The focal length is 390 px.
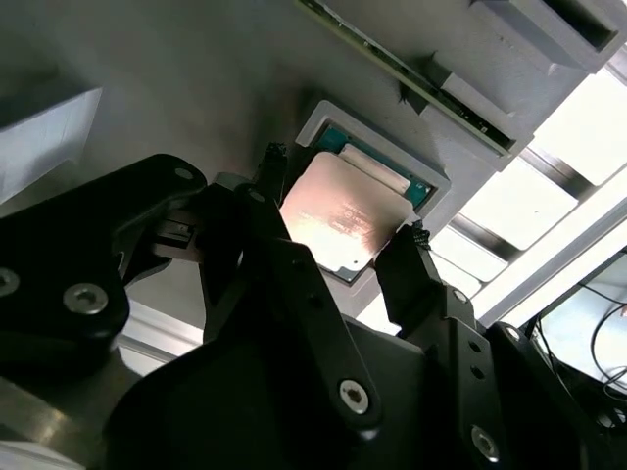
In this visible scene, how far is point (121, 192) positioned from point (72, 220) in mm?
15

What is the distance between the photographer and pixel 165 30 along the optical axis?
127 millimetres

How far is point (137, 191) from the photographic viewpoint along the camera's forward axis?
92mm

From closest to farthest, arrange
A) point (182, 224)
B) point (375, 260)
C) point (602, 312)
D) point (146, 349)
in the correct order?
point (182, 224) < point (375, 260) < point (146, 349) < point (602, 312)

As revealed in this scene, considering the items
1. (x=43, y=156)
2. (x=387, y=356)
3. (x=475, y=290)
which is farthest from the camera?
(x=475, y=290)

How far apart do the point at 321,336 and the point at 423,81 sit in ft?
0.288

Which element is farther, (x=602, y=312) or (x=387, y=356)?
(x=602, y=312)

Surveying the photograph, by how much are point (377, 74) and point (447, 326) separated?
86 millimetres

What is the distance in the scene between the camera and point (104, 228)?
0.259 ft

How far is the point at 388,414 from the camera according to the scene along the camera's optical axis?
2.70 inches

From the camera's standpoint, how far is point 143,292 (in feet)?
0.622

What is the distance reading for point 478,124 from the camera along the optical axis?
12.0cm

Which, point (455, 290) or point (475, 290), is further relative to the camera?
point (475, 290)

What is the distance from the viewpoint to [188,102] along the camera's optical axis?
0.456ft

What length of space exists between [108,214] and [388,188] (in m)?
0.093

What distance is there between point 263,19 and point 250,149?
0.147 feet

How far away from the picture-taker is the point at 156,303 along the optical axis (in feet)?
0.634

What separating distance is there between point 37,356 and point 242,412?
3.1 centimetres

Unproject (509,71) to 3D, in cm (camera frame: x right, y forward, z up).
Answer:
(6.7, 13.0, 5.5)

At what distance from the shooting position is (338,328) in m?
0.076

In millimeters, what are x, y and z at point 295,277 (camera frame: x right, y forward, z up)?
(-4, 85, -10)

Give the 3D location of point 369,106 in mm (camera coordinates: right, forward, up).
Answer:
(21, 138, 45)
